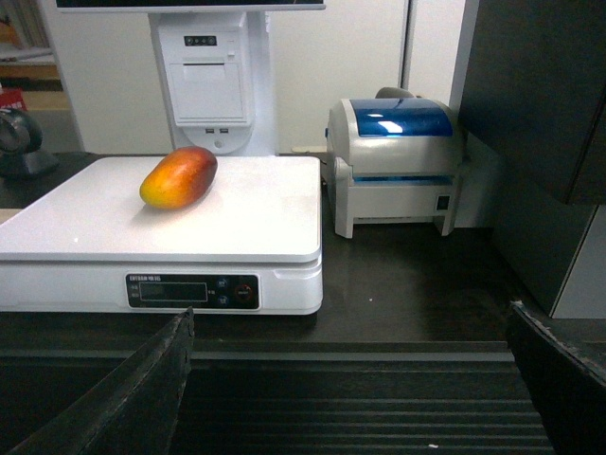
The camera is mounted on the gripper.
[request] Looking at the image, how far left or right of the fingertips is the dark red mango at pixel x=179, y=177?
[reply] 160 mm left.
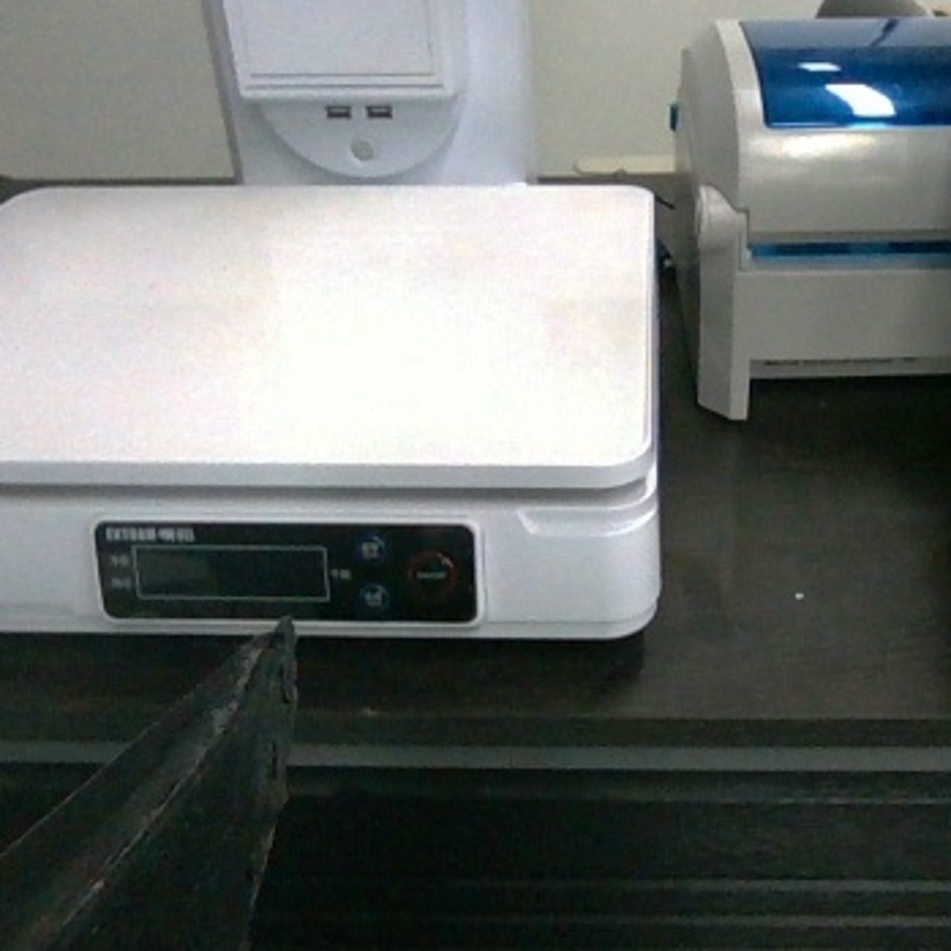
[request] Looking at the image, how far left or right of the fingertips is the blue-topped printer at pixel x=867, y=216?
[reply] 88 mm right.
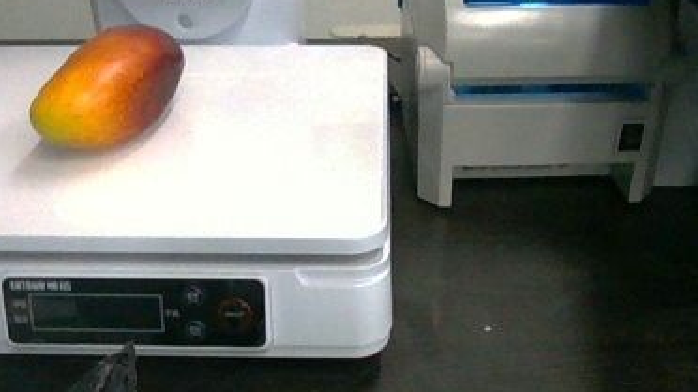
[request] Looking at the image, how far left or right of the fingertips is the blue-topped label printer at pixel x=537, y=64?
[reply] 93 mm right.
